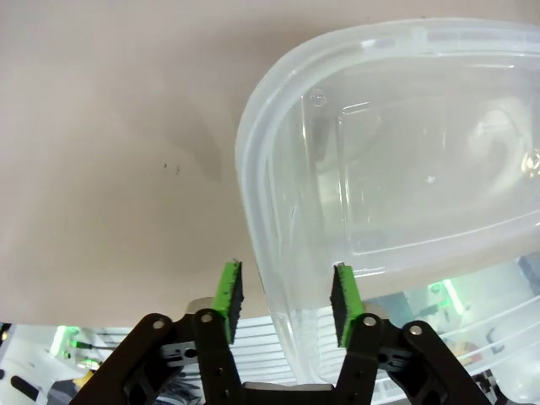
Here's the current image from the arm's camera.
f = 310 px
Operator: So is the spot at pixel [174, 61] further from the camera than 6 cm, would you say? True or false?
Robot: true
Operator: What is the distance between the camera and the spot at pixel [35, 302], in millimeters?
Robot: About 260 mm from the camera.
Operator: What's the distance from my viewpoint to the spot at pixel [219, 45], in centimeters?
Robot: 14.6 cm, roughly.
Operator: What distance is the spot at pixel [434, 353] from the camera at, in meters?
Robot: About 0.087 m.
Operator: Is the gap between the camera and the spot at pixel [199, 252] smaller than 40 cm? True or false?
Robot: true
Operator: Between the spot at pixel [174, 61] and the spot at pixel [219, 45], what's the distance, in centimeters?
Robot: roughly 2.6 cm
